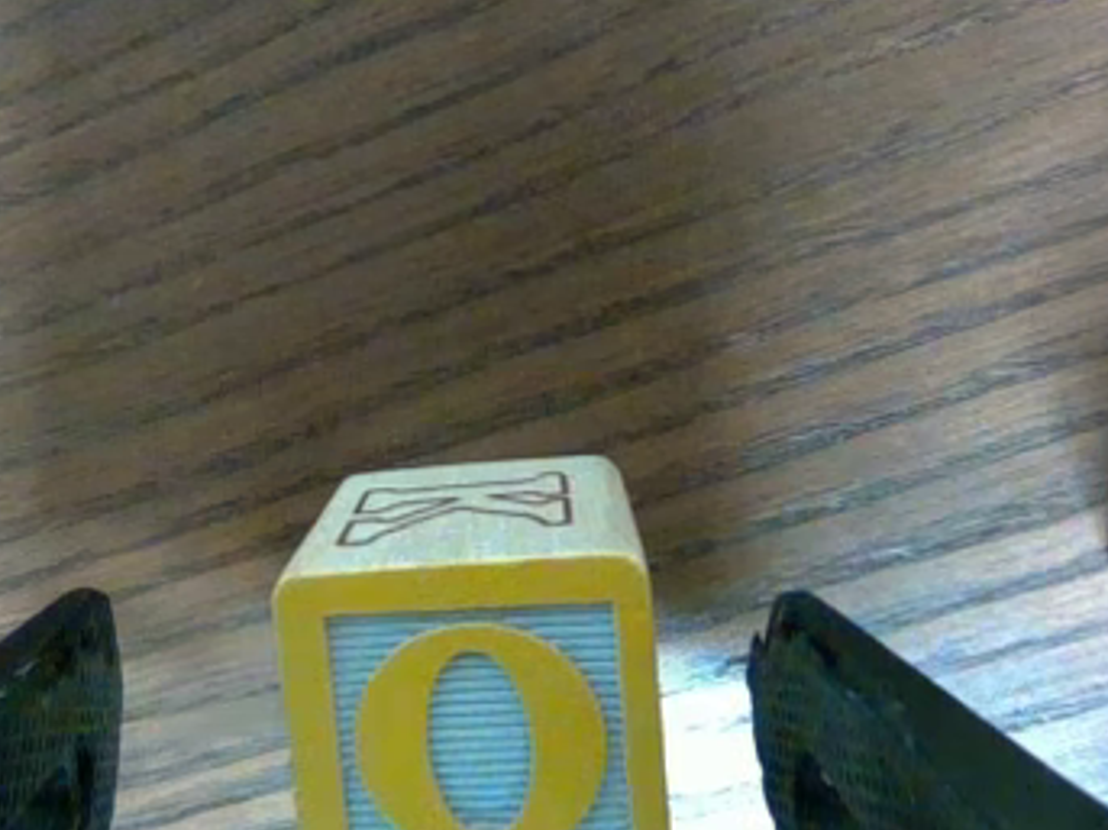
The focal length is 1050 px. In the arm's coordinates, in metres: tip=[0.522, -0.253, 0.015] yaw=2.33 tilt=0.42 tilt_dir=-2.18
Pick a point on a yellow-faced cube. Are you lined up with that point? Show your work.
Yellow-faced cube: pixel (466, 631)
Going straight down, the gripper lands at: (417, 653)
Offset right in the picture ~ 0.005 m
Offset up in the picture ~ 0.007 m
Picture right, in the arm's axes = (cos(yaw), sin(yaw)) = (cos(2.33), sin(2.33)) = (-0.688, 0.725)
Picture up, in the arm's axes = (-sin(yaw), cos(yaw)) = (-0.725, -0.688)
Move = offset right * picture right + offset up * picture up = 0.005 * (-0.688, 0.725) + 0.007 * (-0.725, -0.688) = (-0.009, -0.001) m
Goal = tip + move = (0.522, -0.253) + (-0.009, -0.001) = (0.513, -0.254) m
Length of the move = sqrt((-0.009)**2 + (-0.001)**2) = 0.009 m
Lined up (within 0.02 m)? 0.009 < 0.02, so yes
